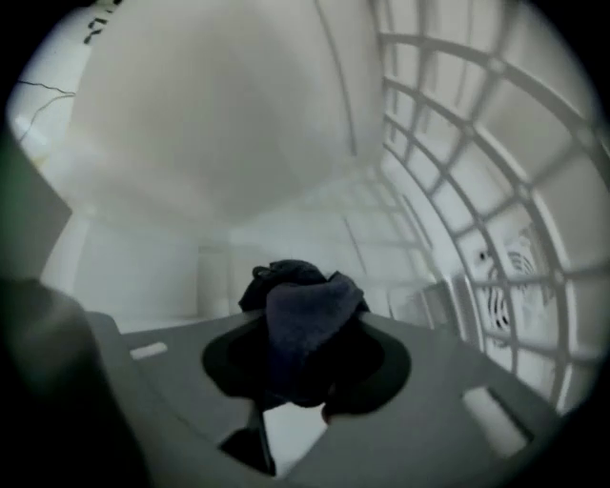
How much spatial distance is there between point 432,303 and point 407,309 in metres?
0.019

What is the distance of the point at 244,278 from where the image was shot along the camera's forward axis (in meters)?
0.131

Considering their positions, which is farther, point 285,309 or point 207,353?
point 285,309

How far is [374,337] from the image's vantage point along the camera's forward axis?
6.5cm

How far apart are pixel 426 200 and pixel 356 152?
7.5cm

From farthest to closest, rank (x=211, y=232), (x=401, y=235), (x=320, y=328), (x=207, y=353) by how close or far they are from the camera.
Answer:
1. (x=211, y=232)
2. (x=401, y=235)
3. (x=320, y=328)
4. (x=207, y=353)

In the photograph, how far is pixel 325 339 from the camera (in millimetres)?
71

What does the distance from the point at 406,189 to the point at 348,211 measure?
0.193ft

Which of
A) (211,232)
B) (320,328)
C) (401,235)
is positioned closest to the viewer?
(320,328)

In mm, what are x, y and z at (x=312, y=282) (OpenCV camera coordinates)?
(4, 34, 106)

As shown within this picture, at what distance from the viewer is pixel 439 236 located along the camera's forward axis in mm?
88

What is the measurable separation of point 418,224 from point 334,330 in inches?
3.98

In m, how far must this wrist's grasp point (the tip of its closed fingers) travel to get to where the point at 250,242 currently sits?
0.079

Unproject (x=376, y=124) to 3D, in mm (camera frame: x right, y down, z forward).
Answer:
(56, -92, 91)

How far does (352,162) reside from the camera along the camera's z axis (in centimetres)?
12.3

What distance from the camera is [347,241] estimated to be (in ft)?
0.366

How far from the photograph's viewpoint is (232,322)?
0.072 m

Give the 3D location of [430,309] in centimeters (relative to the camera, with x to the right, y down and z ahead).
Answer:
(8.6, 4.9, 7.5)

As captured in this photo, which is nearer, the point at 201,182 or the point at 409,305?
the point at 409,305

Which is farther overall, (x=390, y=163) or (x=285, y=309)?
(x=390, y=163)

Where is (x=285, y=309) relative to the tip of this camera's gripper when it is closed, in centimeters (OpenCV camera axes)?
(-0.6, -1.0, -2.5)

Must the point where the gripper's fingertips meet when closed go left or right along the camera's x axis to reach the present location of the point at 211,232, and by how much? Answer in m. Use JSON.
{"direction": "left", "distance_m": 0.096}

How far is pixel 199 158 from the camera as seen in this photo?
0.087 m

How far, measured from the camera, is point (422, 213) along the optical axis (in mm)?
99

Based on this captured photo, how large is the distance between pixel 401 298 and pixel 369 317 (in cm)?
2.8

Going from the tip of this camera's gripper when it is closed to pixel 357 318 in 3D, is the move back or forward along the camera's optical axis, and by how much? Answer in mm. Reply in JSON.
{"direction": "back", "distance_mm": 27}

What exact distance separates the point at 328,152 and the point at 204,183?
0.112 metres
